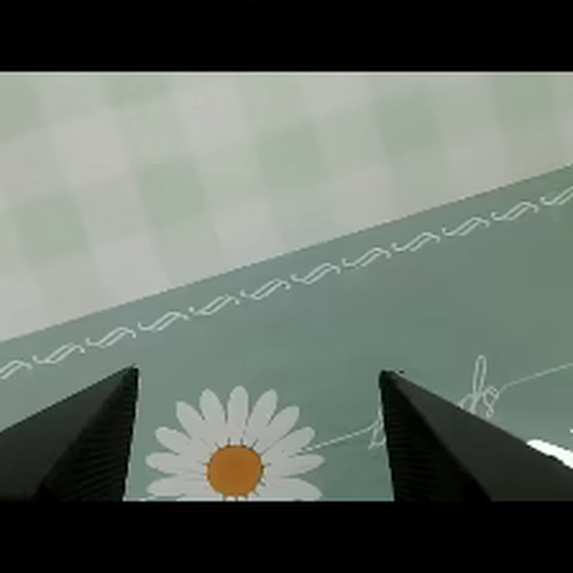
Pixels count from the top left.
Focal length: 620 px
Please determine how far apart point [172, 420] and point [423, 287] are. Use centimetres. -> Roughly 19.0 cm in a straight line.
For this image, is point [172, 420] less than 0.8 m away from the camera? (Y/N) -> Y
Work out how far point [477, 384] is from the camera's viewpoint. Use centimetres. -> Roughly 43.1 cm from the viewpoint.
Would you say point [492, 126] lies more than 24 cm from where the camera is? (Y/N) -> Y
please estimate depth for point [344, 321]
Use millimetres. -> Estimated at 412 mm.
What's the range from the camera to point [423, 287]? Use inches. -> It's roughly 16.3 in from the lens.
